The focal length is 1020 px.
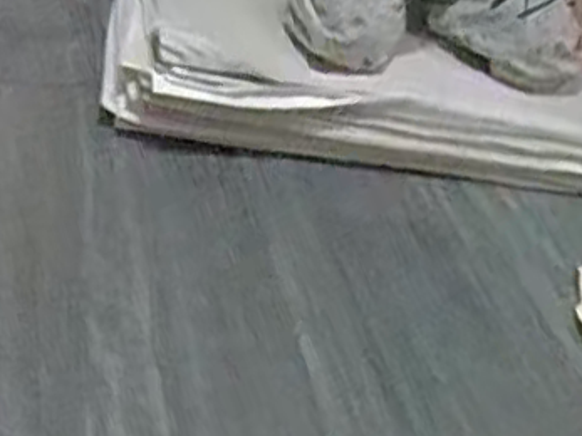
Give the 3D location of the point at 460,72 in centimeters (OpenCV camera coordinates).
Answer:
(23.5, -20.5, 147.8)

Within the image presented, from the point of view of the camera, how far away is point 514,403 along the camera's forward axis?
990 millimetres

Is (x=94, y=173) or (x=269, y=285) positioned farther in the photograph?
(x=94, y=173)

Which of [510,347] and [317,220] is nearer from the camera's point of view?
[510,347]

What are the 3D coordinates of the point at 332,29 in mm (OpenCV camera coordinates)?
(55, -252, 1374)

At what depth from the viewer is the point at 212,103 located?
48.78 inches

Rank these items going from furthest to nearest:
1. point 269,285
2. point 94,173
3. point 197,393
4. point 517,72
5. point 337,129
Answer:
point 517,72 > point 337,129 > point 94,173 > point 269,285 > point 197,393

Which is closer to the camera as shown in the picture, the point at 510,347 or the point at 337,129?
the point at 510,347

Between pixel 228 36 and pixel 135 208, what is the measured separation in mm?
397

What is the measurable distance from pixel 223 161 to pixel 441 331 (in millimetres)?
343

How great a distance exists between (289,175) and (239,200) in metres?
0.10

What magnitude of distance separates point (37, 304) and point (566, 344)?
0.54 m

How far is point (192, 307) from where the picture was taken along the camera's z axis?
1.01 metres

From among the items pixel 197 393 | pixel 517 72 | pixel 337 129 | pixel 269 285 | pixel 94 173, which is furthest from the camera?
pixel 517 72

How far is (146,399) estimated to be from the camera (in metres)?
0.89

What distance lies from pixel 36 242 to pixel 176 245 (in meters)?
0.15

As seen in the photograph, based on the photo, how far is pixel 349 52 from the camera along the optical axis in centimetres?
137.0

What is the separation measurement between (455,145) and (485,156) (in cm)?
4.2

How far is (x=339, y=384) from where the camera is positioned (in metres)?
0.95

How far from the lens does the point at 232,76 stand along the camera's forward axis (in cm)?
125.3

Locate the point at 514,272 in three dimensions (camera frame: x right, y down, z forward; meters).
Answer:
(0.244, 0.059, 1.189)

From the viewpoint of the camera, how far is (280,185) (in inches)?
48.44

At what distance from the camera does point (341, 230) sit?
1180 mm
